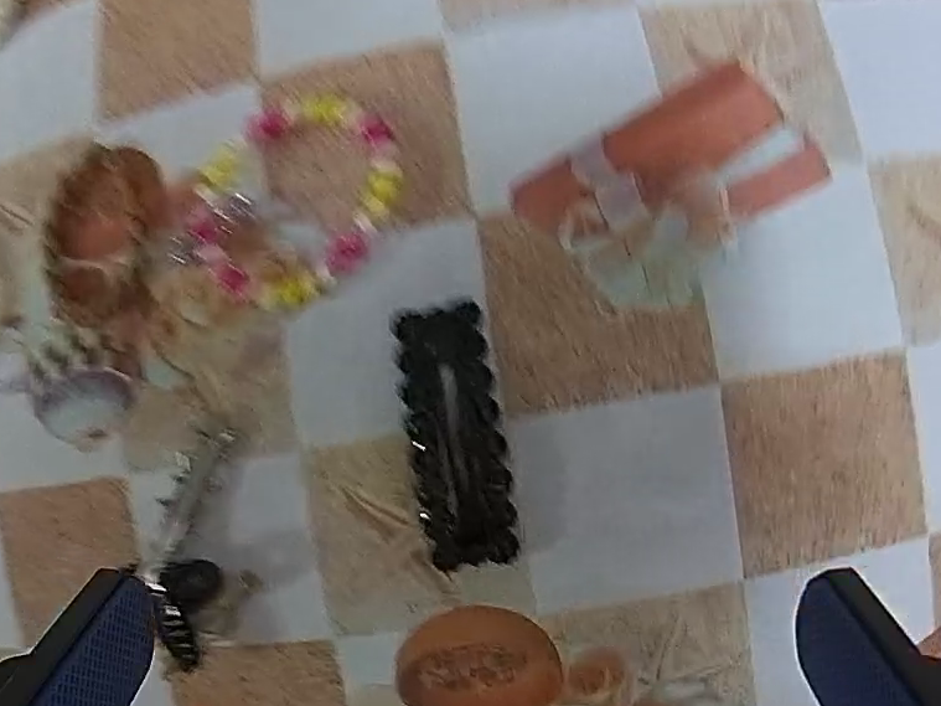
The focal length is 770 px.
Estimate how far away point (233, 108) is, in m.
0.24
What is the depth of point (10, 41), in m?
0.26
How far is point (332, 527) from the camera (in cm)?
23.4
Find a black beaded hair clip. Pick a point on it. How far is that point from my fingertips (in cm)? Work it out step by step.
Where the fingertips would meet: at (479, 572), depth ~ 12.9 cm
Black beaded hair clip: at (461, 468), depth ~ 22.0 cm
Forward = object depth - fingertip depth = 22.0 - 12.9 = 9.1 cm
Right of the fingertips ~ -0.4 cm
Down from the fingertips ~ -0.6 cm
Distance = sqrt(forward**2 + right**2 + down**2) = sqrt(9.1**2 + (-0.4)**2 + (-0.6)**2) = 9.1 cm
